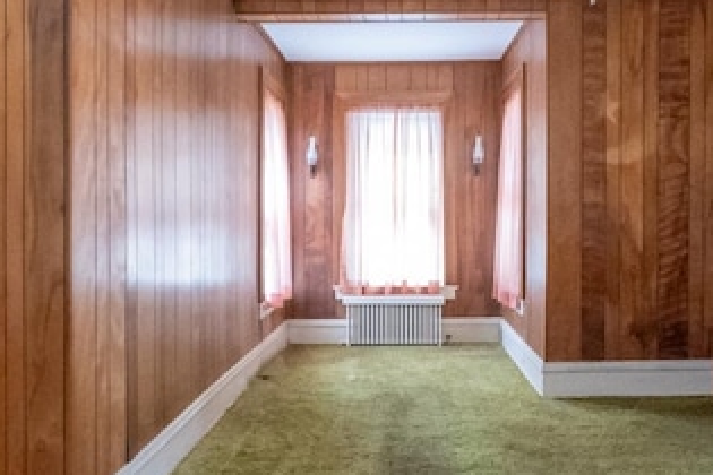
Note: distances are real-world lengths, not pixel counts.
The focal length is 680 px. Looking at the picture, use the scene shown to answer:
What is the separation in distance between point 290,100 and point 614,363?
383 centimetres

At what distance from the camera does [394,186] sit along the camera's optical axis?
6.23 m

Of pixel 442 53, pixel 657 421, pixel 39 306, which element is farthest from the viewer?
pixel 442 53

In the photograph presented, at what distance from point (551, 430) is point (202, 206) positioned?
2265 mm

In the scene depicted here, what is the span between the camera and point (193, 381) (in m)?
3.60

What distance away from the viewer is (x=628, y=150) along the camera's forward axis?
4.19m

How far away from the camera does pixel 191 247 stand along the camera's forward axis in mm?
3599

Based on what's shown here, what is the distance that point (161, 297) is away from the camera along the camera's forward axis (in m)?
3.16

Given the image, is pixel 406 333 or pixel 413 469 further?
pixel 406 333

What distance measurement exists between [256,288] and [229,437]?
1.62 metres

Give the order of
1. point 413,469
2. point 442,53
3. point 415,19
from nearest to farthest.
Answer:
point 413,469, point 415,19, point 442,53

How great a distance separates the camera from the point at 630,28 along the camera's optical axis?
13.7 ft

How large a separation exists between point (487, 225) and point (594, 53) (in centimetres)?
230

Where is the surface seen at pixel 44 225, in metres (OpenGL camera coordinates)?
(-0.98, 0.04, -2.33)

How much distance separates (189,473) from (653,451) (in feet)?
7.34

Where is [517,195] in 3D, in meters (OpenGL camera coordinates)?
(1.27, 0.33, -5.18)

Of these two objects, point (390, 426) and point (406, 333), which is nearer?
point (390, 426)

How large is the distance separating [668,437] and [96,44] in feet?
10.6

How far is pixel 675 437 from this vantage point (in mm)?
3410

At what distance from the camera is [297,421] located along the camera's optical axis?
12.9ft

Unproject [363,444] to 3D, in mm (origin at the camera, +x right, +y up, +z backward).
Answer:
(52, -1070, -3500)

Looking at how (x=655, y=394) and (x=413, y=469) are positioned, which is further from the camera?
(x=655, y=394)

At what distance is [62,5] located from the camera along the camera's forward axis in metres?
2.35
